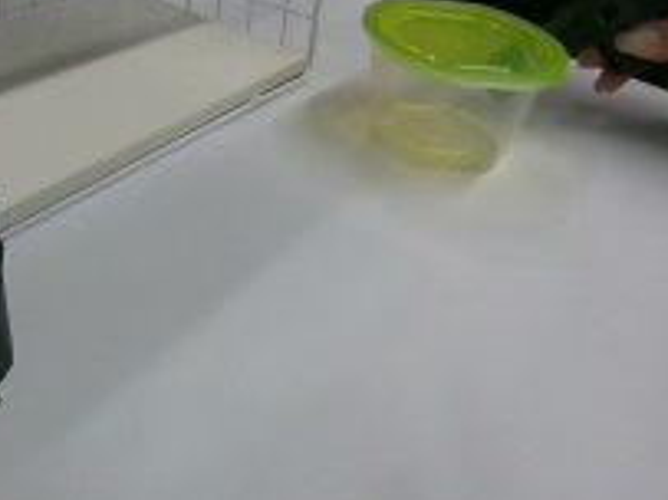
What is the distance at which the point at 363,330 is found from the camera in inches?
10.59

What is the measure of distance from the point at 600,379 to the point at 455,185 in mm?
127

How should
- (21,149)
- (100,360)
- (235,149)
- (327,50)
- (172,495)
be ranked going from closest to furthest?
(172,495) → (100,360) → (21,149) → (235,149) → (327,50)

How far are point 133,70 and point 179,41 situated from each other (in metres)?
0.051

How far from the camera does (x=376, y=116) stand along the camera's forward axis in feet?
1.268

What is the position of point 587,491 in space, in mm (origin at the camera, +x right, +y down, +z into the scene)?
(78, 74, 230)

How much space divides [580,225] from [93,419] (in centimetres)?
24.3

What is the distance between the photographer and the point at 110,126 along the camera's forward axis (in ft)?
1.071

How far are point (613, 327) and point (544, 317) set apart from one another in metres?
0.028

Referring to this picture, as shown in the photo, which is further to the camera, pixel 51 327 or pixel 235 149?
pixel 235 149

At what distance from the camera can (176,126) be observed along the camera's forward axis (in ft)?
1.112

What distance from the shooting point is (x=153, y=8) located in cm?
44.8

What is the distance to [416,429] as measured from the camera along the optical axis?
0.238 metres

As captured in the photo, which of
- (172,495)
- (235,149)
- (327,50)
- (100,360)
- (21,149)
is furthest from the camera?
(327,50)

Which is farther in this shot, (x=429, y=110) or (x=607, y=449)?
(x=429, y=110)

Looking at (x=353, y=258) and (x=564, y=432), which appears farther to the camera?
(x=353, y=258)

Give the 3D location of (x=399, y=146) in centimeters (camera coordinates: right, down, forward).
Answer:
(3.4, -5.5, 37.7)

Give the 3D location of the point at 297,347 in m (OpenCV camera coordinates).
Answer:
(-0.013, 0.034, 0.257)

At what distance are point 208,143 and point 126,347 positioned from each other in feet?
0.469

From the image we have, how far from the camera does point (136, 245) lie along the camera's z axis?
0.284 metres

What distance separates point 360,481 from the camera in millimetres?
218

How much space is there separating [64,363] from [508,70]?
0.798 feet

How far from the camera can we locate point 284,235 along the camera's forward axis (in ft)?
1.004
